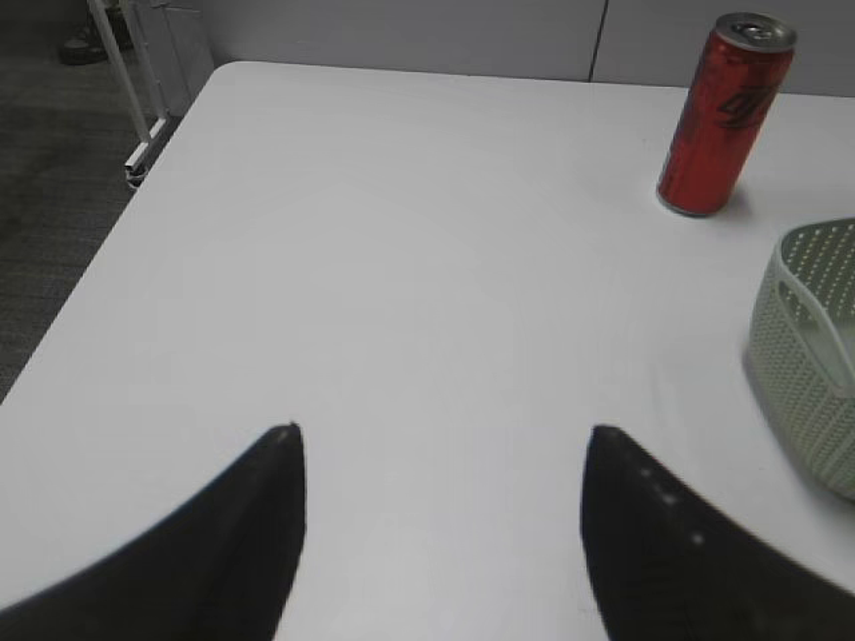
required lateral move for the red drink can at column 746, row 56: right
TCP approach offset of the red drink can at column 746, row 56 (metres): 0.361
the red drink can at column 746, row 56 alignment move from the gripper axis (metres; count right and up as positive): 0.201, 0.071
